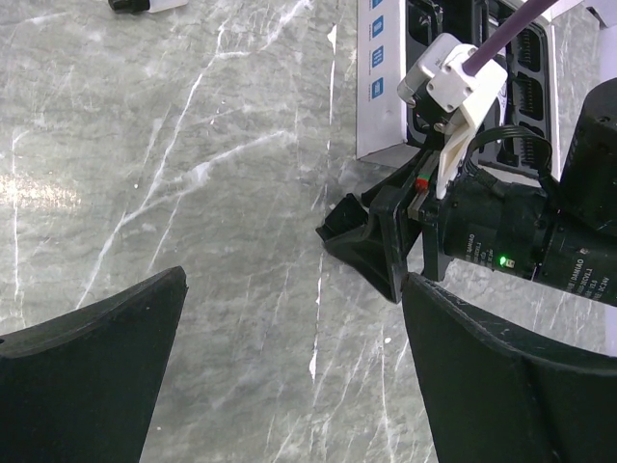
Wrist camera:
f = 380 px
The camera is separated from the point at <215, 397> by 27.6 cm.
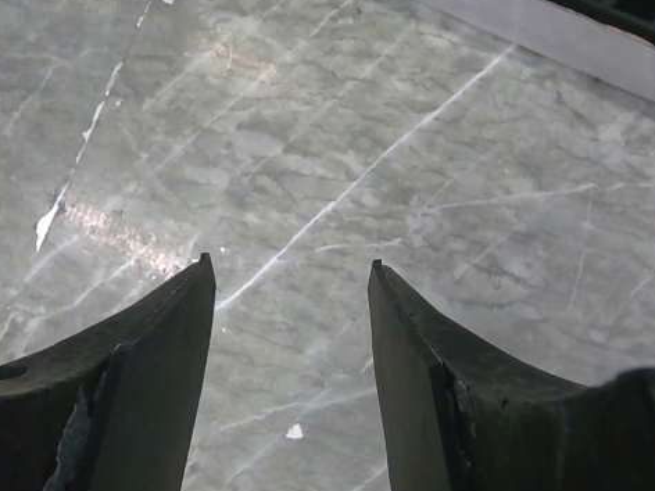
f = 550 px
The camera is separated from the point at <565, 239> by 29.4 cm.
